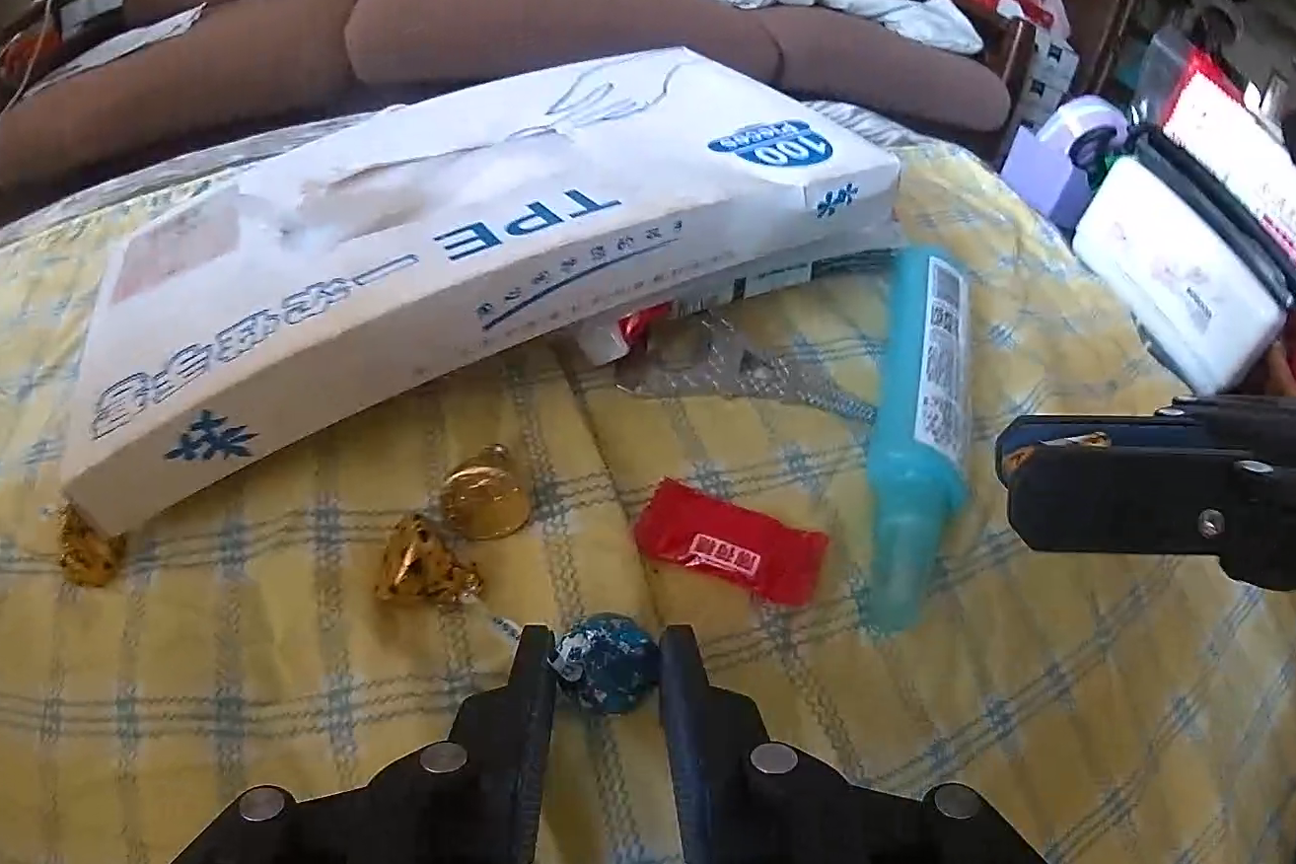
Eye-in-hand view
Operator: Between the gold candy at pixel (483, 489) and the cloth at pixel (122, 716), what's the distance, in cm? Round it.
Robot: roughly 11 centimetres
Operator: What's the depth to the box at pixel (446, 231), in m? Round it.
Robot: Maybe 0.15 metres.
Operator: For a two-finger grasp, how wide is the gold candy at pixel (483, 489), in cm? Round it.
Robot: roughly 2 centimetres
